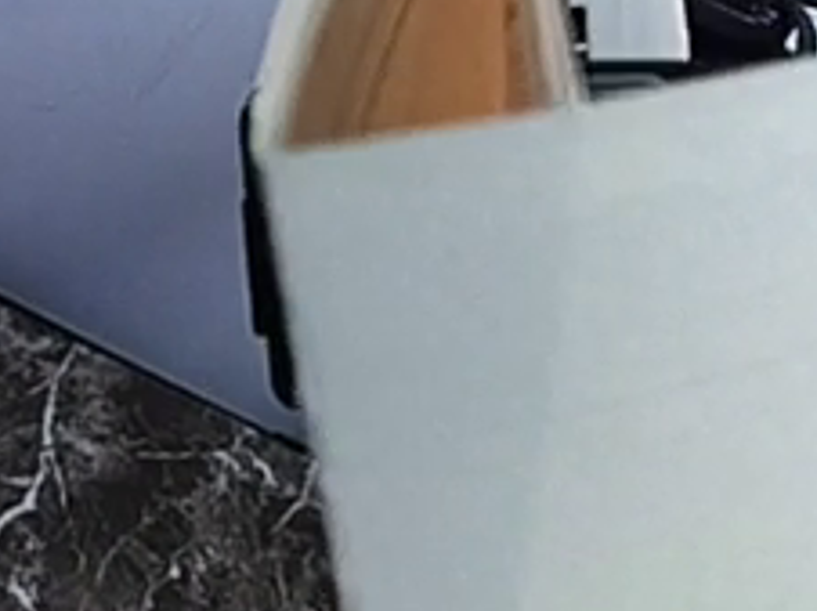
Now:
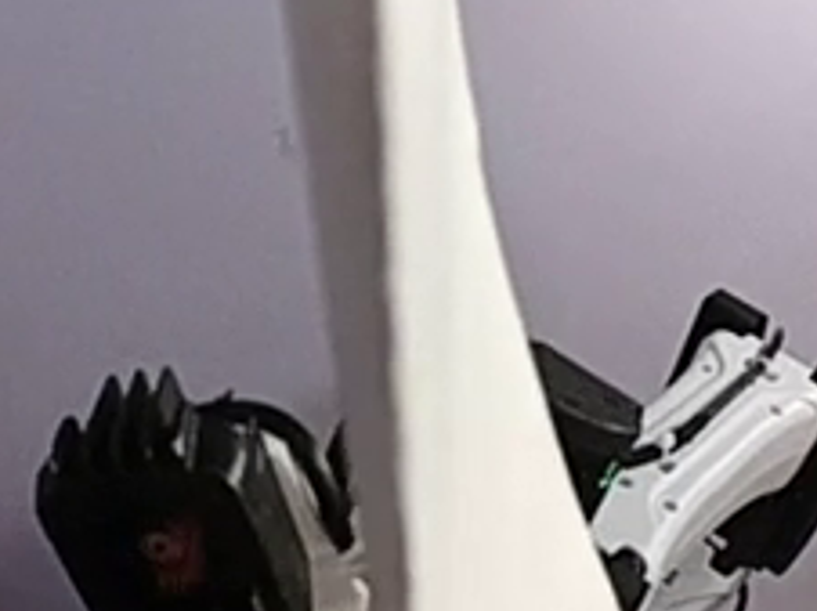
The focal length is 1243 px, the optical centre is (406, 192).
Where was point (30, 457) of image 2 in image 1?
[133, 108]
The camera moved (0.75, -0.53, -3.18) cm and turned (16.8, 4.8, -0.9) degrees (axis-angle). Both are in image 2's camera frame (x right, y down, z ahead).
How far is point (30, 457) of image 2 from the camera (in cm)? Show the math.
Same point in image 1: (133, 108)
Lens distortion: too large to triangulate
Estimated depth ~ 78.0 cm
